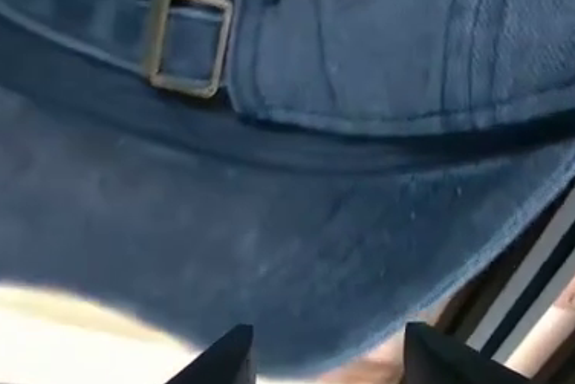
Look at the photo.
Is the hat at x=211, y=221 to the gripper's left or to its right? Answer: Left
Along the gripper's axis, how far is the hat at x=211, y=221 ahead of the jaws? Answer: ~4.1 centimeters
